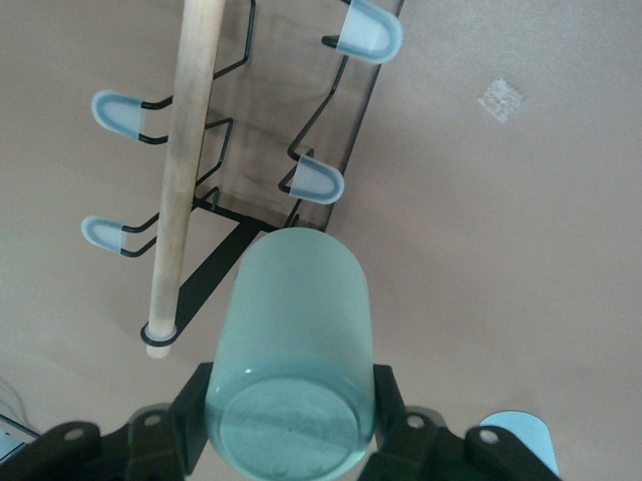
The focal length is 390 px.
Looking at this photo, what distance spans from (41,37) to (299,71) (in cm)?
22.5

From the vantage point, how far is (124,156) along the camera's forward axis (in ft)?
1.192

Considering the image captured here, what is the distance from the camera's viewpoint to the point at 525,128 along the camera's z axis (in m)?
0.295

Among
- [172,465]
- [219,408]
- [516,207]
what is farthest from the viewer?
[516,207]

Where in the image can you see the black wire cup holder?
(227, 135)

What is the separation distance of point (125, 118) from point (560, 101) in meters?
0.290

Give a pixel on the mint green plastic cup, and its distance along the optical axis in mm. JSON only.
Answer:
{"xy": [291, 351], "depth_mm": 120}

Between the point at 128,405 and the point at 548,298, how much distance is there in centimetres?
53.4

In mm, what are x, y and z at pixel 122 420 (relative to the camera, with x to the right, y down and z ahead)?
(-285, 254, 547)

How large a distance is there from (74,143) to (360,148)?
27.1cm

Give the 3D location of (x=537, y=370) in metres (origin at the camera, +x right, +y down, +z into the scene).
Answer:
(0.217, 0.130, 0.391)

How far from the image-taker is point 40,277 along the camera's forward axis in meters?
0.451

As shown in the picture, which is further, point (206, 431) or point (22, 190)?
point (22, 190)

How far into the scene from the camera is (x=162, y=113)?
13.28 inches

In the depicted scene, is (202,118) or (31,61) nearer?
(202,118)

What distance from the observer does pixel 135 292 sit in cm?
43.6

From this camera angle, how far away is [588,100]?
280mm

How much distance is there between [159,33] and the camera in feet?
1.014

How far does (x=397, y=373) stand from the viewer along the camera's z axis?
42.3 centimetres
